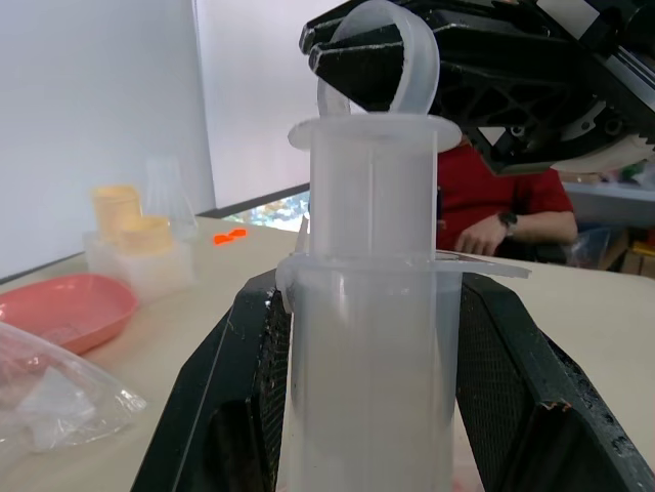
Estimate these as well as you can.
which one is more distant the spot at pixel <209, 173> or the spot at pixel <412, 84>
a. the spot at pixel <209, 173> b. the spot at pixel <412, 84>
a
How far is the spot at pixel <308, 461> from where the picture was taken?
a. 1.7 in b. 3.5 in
b
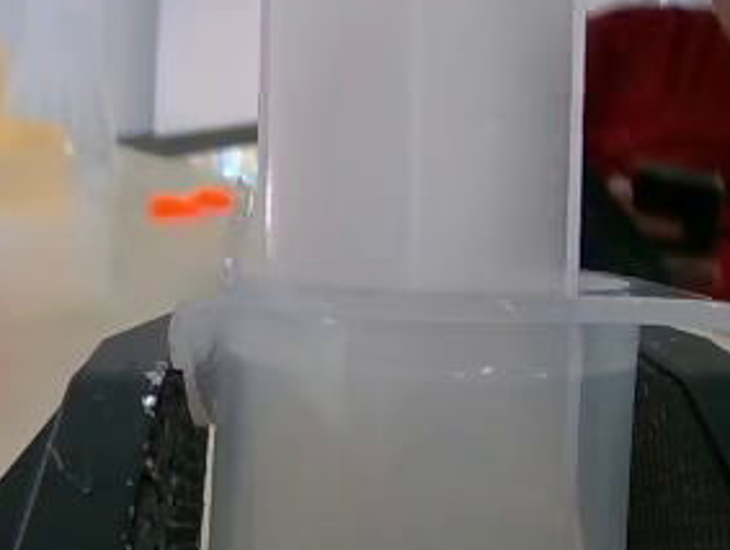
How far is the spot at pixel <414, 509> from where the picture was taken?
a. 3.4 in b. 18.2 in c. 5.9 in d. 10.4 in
a
